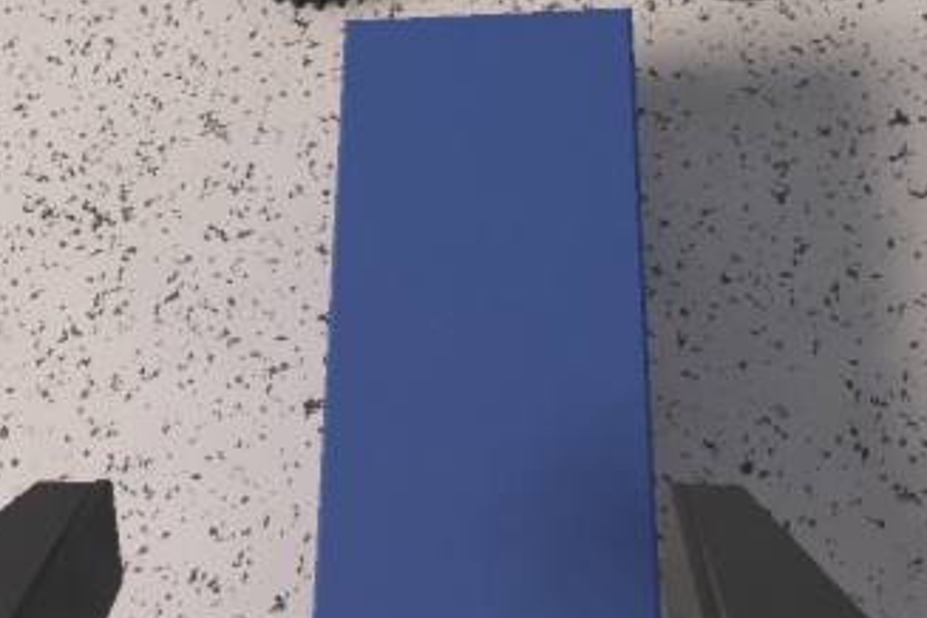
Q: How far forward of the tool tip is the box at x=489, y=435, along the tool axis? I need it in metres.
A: ~0.036 meters
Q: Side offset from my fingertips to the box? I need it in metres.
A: right by 0.011 meters
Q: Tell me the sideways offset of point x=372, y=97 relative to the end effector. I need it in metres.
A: left by 0.008 meters
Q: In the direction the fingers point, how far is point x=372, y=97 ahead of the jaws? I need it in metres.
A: ~0.073 meters
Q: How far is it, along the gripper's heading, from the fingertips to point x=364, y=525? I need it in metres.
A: ~0.029 meters
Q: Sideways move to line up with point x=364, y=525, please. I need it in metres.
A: left by 0.007 meters
